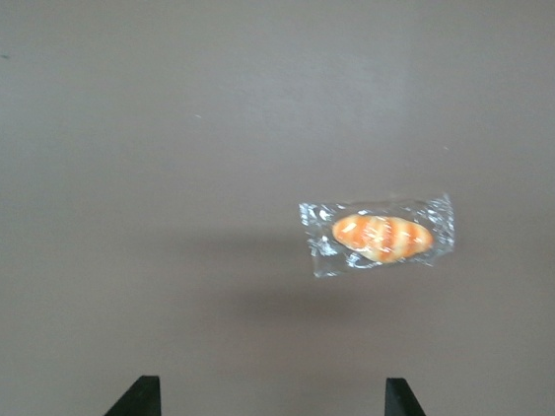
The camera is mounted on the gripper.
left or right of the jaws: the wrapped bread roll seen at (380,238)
Right

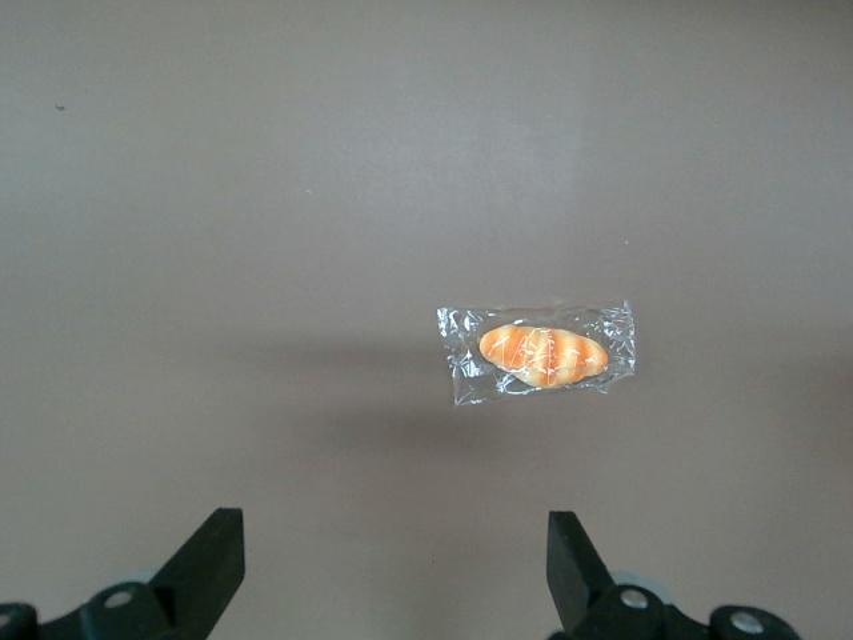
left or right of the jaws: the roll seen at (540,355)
Right

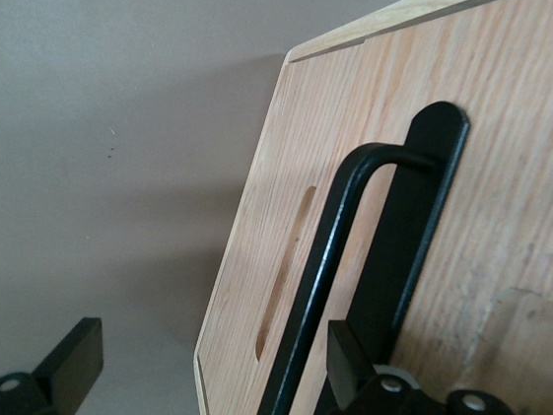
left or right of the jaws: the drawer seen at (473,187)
Right

